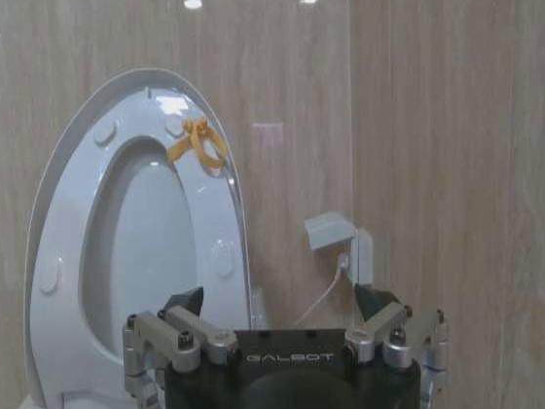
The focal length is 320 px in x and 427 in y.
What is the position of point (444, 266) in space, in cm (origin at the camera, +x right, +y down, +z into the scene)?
(26.0, 7.0, 47.9)

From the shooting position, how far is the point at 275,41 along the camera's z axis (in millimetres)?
850

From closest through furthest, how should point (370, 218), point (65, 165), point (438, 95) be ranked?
point (438, 95)
point (65, 165)
point (370, 218)

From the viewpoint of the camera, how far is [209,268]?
1.744ft

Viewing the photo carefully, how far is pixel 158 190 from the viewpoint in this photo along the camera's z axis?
0.603m

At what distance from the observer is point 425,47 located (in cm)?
50.6

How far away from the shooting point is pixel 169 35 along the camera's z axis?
32.58 inches

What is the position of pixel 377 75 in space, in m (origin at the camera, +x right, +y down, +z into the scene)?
(0.230, -0.214, 0.695)

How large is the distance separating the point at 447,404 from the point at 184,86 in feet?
1.978

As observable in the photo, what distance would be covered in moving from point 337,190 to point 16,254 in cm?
89.9

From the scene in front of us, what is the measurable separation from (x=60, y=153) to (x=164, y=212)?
0.203 metres

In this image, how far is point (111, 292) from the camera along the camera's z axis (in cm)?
57.4

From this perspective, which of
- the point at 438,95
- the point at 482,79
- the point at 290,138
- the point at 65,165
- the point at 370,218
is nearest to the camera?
the point at 482,79

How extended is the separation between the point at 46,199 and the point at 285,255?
0.577 meters

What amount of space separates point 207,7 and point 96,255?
55.2 cm

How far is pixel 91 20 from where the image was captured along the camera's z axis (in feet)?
2.655

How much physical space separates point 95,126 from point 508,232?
65.3 centimetres

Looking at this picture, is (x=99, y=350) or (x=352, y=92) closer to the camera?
(x=99, y=350)

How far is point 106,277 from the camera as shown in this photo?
0.574 metres

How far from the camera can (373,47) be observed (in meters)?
0.706

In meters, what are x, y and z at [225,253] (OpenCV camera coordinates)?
(-0.081, 0.062, 0.534)

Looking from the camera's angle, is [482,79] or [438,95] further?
[438,95]

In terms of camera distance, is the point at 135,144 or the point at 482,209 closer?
the point at 482,209
